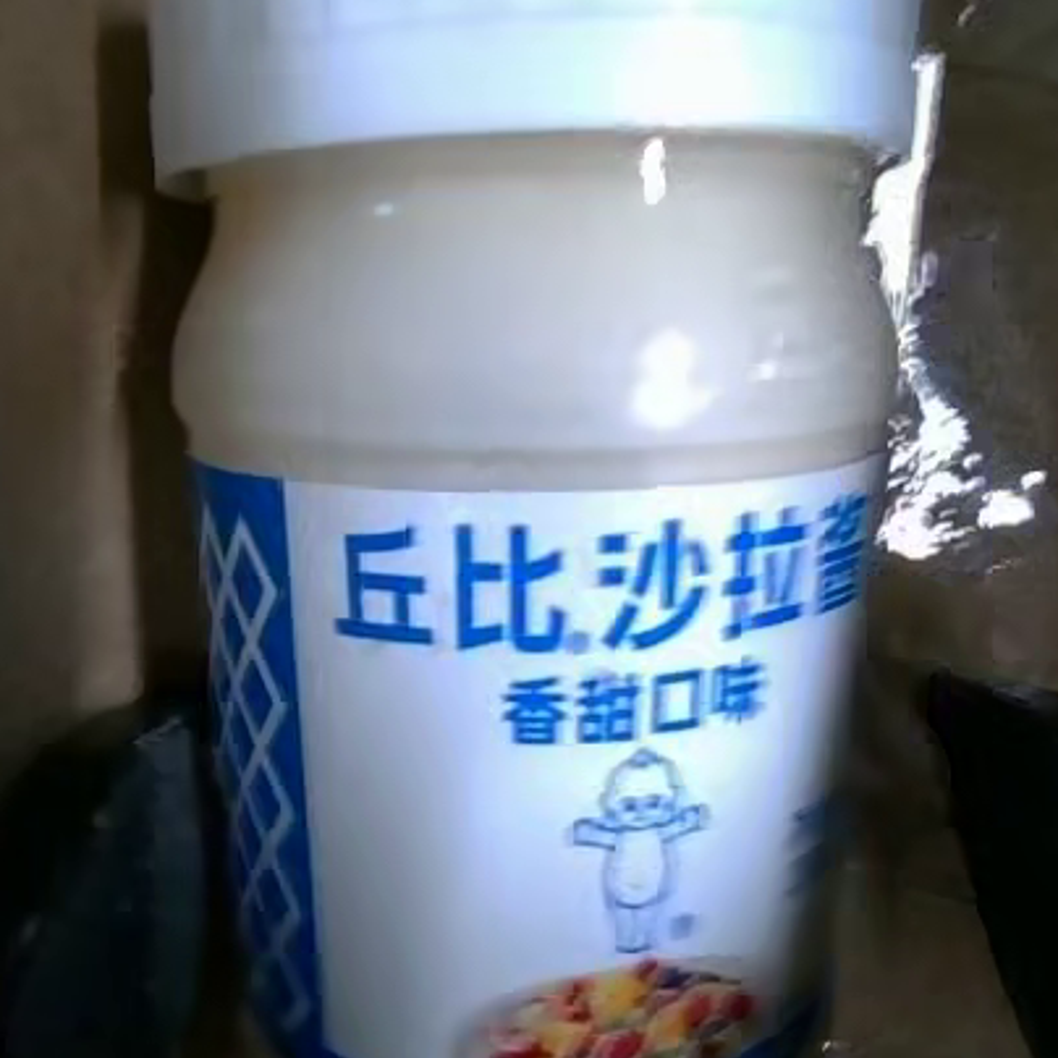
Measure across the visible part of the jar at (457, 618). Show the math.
Actual size ≈ 4.8 cm
Endpoints: (210, 618), (862, 618)
Apparent size = 862 − 210 = 652 px
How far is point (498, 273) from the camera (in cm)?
6.1
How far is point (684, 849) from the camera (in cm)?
7.1
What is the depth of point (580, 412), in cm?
6.1
